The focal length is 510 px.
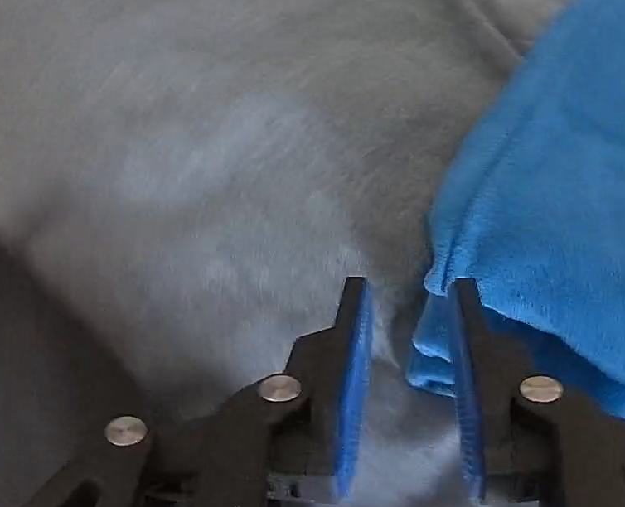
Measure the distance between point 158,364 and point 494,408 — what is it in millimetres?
149

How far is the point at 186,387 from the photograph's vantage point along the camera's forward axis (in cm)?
19.3

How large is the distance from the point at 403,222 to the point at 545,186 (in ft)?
0.22

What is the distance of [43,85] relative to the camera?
237mm

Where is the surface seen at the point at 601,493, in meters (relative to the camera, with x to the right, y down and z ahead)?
(0.037, 0.035, 0.057)

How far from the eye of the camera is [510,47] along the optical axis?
0.26m

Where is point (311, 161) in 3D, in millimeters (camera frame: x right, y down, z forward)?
(-1, -43, 239)

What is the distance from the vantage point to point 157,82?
24.1 centimetres

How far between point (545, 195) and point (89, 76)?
9.11 inches

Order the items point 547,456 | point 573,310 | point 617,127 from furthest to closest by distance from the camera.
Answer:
point 617,127, point 573,310, point 547,456

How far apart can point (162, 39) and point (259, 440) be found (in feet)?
0.78

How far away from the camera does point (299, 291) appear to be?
0.709ft

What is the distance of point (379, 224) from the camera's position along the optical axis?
0.23 metres

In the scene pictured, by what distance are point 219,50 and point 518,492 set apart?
24.8 centimetres

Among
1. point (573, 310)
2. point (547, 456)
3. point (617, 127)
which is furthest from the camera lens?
point (617, 127)

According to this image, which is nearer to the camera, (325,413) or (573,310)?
(325,413)

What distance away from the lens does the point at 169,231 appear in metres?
0.21

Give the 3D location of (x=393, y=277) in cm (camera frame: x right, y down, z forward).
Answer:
(3.5, 1.0, 22.1)

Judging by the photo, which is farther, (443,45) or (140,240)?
(443,45)

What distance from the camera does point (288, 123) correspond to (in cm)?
24.5

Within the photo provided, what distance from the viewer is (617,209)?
0.20m

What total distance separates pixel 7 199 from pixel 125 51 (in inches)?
3.90
